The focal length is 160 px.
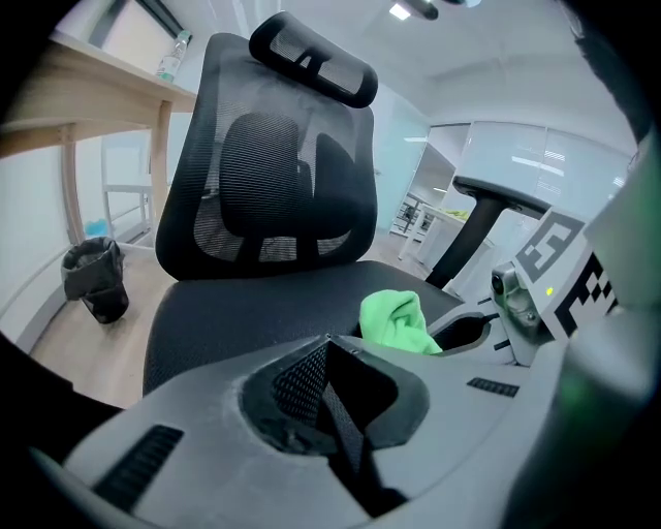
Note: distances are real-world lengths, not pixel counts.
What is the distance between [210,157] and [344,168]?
0.285m

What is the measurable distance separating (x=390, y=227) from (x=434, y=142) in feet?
6.417

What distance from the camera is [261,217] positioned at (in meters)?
0.261

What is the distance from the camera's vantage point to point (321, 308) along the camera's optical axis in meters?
0.217

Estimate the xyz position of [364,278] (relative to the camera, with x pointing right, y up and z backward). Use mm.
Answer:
(69, -35, -325)

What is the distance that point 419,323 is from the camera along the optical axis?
0.137 metres

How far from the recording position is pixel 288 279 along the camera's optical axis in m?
0.270

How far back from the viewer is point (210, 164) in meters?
0.168

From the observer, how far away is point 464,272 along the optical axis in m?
1.660

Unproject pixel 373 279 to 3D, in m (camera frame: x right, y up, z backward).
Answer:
(0.091, -0.038, -0.330)

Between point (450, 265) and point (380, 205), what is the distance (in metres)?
2.634

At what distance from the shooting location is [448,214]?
56.50 inches

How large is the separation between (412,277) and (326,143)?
0.382m

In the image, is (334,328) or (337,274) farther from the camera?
(337,274)

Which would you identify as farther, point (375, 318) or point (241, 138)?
point (241, 138)

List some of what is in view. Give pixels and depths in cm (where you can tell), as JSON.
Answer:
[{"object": "cloth", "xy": [397, 320], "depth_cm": 13.4}, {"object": "dark bin", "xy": [96, 278]}]

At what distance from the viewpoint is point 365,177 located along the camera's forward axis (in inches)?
15.38

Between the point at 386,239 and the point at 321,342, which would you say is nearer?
the point at 321,342
